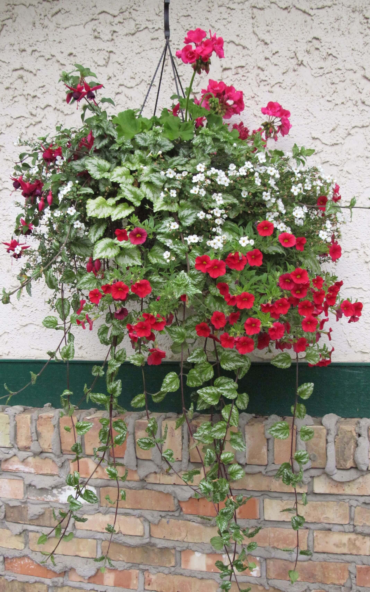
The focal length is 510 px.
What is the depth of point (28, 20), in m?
1.502
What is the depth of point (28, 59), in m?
1.504
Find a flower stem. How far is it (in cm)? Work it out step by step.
Location: (189, 94)
Opposite edges: (185, 120), (194, 70)
Span in pixels = sqrt((194 - 185)**2 + (120 - 70)**2) = 51 px
True span ~ 11.7 cm
Distance from the camera = focal length * true span / span in pixels = 510 * 11.7 / 51 = 117.0 cm
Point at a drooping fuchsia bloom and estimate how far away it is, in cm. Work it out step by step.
Location: (82, 92)
Opposite edges: (66, 96), (102, 87)
Span in pixels = sqrt((102 - 66)**2 + (96 - 87)**2) = 37 px
True span ~ 8.2 cm
Distance from the camera = focal length * true span / span in pixels = 510 * 8.2 / 37 = 113.0 cm
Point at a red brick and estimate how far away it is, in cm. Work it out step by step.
Location: (309, 571)
Opposite edges: (267, 568), (348, 574)
Span in pixels = sqrt((348 - 267)**2 + (574 - 568)**2) = 81 px
True span ~ 20.0 cm
Distance from the camera = focal length * true span / span in pixels = 510 * 20.0 / 81 = 125.9 cm
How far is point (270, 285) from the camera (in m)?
1.046
